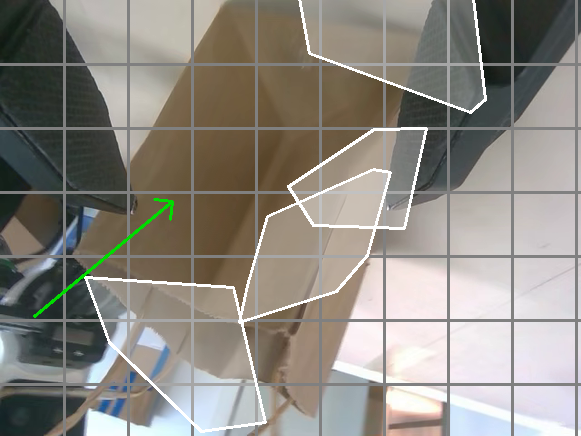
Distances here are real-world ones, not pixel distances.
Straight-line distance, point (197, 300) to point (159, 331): 7.7 centimetres.
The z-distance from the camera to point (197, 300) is 12.3 centimetres.
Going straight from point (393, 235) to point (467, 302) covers 13.2 centimetres.
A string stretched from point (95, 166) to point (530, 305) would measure 38.1 centimetres.
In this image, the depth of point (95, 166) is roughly 8.2 centimetres.
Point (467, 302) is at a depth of 35.7 centimetres.
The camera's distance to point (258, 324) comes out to 10.8 centimetres.
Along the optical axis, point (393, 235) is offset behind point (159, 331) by 11.4 centimetres.
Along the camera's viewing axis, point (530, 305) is 33.1 centimetres out.
